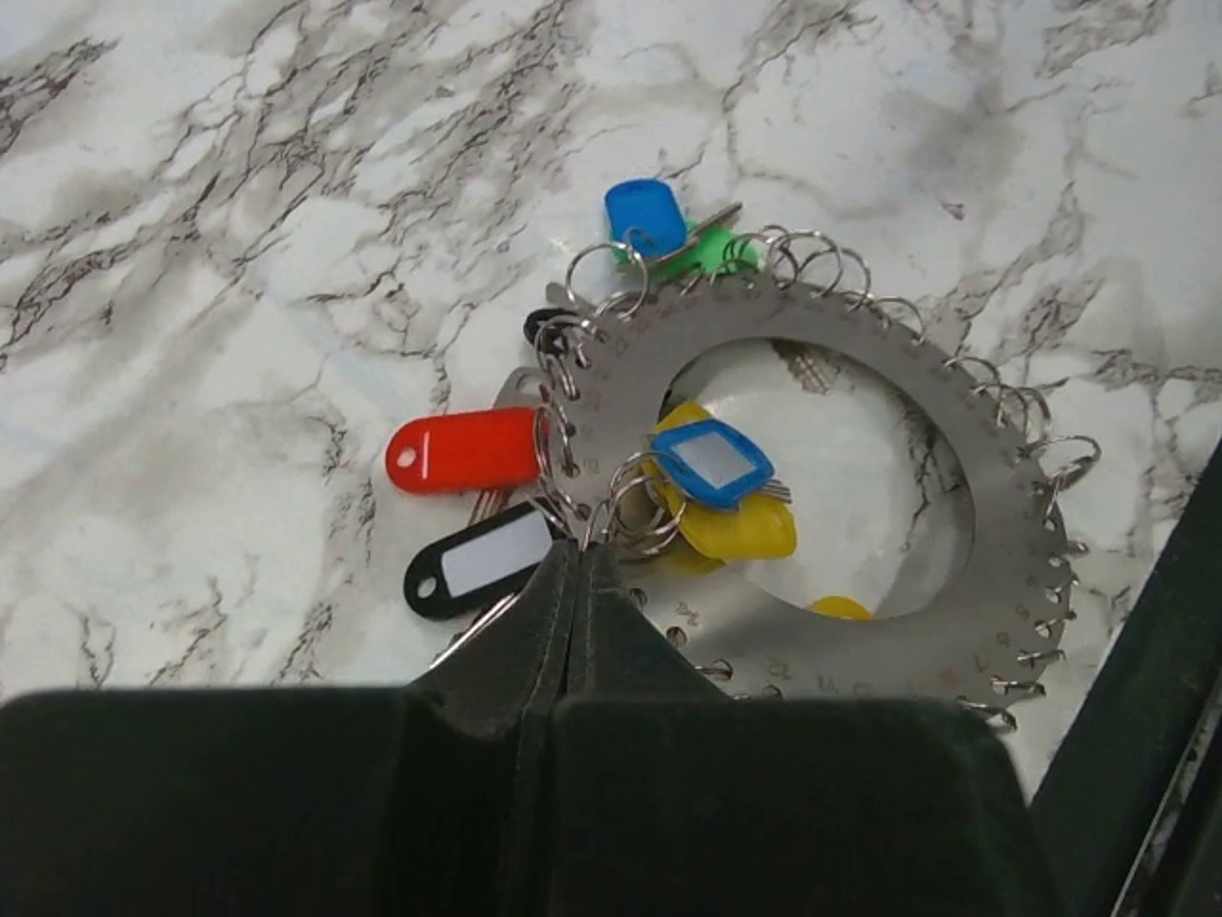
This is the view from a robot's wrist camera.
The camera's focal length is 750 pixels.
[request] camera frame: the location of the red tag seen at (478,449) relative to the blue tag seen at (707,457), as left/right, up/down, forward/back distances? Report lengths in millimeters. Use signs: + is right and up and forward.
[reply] -58, +2, +25
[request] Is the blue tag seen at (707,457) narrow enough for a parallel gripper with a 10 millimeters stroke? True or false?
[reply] false
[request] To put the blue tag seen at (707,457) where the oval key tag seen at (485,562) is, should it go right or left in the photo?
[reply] left
